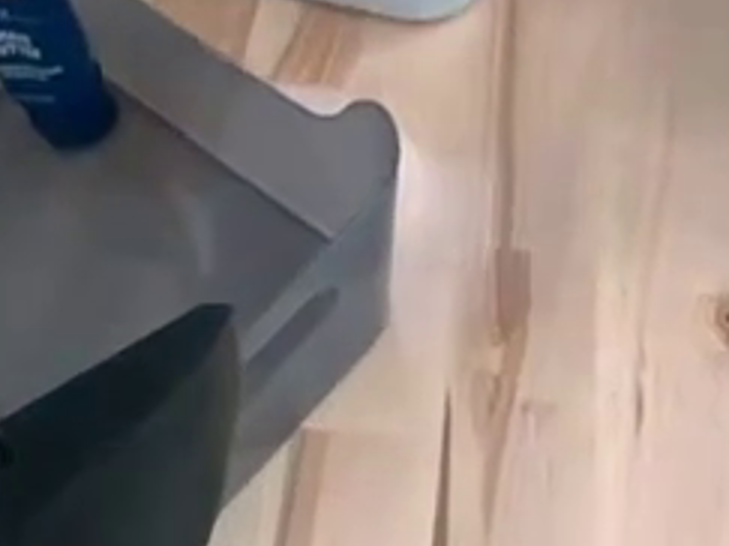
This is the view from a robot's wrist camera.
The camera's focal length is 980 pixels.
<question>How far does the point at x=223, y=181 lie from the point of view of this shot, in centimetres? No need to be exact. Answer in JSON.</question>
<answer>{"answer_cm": 33}</answer>
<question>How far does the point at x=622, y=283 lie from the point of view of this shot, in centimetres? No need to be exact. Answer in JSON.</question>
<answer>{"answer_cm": 30}</answer>
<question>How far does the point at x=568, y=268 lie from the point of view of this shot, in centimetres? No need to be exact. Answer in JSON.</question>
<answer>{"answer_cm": 31}</answer>
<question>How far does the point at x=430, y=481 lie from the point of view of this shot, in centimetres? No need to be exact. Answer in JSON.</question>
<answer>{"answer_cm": 28}</answer>
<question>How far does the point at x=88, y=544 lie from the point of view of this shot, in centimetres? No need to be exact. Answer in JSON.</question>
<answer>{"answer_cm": 7}</answer>
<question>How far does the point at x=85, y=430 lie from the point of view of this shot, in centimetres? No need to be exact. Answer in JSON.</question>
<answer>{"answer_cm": 8}</answer>
